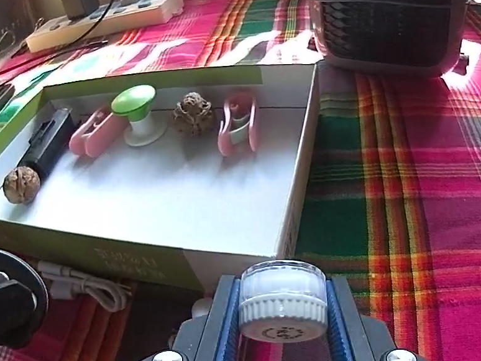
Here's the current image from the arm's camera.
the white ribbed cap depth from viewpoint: 103 millimeters.
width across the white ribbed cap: 24 millimeters.
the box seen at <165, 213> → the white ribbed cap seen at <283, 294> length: 124 millimeters.
